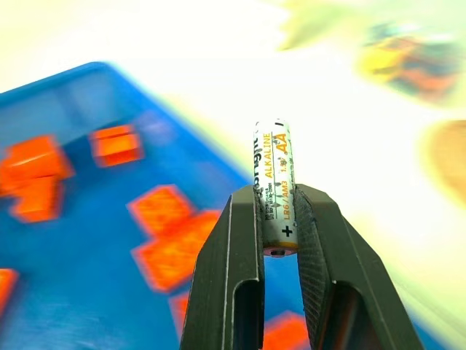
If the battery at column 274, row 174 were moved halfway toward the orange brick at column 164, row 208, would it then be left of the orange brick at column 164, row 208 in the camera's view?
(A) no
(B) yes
A

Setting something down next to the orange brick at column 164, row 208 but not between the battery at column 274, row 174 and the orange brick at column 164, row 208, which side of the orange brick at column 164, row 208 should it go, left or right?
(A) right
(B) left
B

